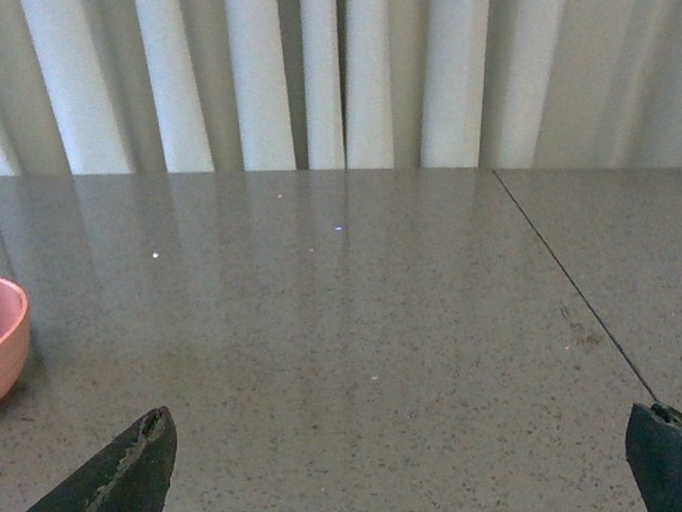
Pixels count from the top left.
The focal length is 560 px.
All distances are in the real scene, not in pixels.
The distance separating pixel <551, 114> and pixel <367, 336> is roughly 47 cm.
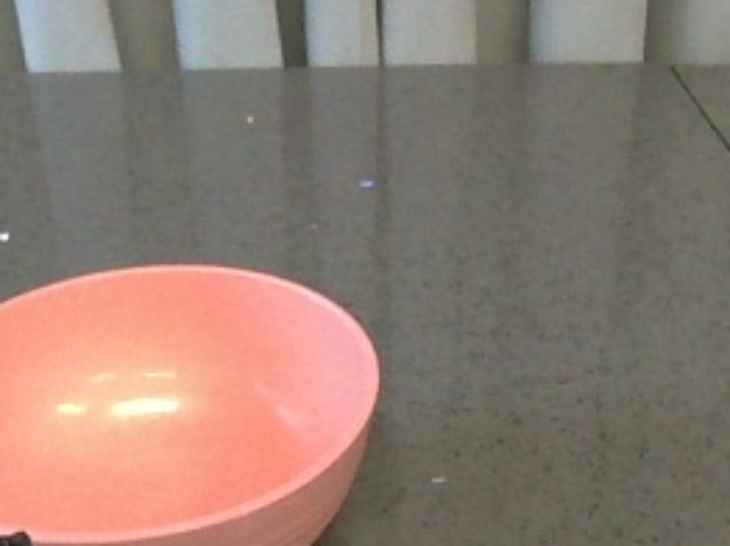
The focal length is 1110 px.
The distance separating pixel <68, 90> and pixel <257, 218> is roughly 22 cm.
